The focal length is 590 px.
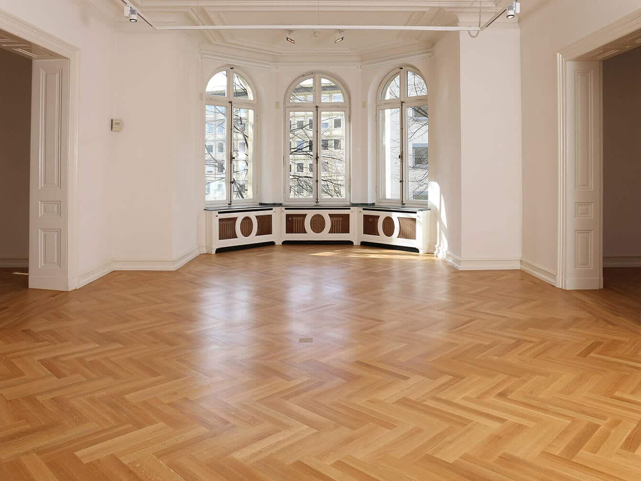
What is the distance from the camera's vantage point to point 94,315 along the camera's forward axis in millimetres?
5140

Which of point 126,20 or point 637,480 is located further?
point 126,20

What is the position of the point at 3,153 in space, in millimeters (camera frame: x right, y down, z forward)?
(-4135, -1138, 7736)

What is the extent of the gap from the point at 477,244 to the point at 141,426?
583cm

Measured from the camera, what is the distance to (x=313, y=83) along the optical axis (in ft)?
35.9

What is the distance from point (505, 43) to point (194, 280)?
4921mm

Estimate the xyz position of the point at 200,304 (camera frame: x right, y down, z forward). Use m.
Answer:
(-1.14, 0.61, 5.61)

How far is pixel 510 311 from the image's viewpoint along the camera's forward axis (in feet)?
17.3

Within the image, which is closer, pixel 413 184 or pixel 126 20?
pixel 126 20

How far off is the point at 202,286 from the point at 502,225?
13.0 feet

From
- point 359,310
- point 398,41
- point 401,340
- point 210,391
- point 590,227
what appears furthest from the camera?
point 398,41

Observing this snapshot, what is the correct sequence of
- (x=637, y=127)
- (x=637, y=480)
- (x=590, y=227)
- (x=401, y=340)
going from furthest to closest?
(x=637, y=127)
(x=590, y=227)
(x=401, y=340)
(x=637, y=480)

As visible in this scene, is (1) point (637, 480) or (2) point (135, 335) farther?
(2) point (135, 335)

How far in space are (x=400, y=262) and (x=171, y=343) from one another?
4803 mm

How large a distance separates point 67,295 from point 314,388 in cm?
375

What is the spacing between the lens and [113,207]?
25.0 feet

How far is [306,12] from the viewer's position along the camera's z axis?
8058 mm

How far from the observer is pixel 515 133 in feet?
25.0

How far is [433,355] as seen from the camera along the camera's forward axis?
12.9 feet

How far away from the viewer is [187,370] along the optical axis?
362cm

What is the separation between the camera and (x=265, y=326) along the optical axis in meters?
4.77

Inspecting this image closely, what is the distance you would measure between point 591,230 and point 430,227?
135 inches

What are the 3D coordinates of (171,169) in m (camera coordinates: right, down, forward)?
(-1.96, -0.93, 7.78)
